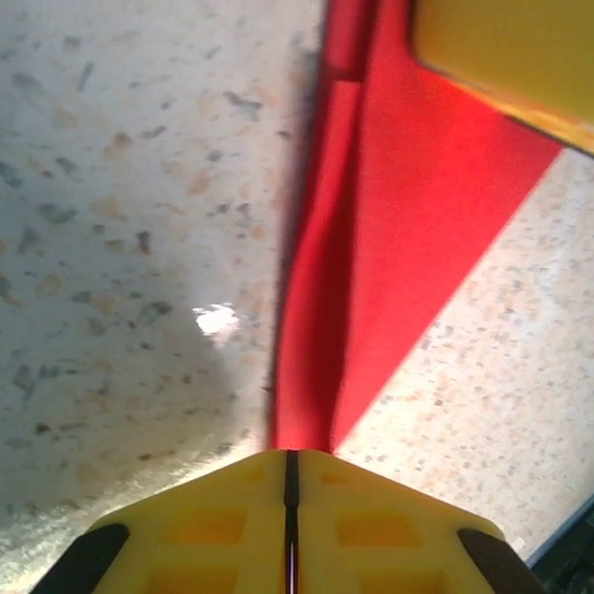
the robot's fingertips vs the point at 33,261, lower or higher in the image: Lower
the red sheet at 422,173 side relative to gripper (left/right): Right
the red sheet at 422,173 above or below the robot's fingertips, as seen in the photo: Above
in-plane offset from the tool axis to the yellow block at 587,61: Right by 0.04 metres and up by 0.07 metres
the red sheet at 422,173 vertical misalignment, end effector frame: Up by 0.05 metres
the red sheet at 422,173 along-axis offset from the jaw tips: 0.04 metres
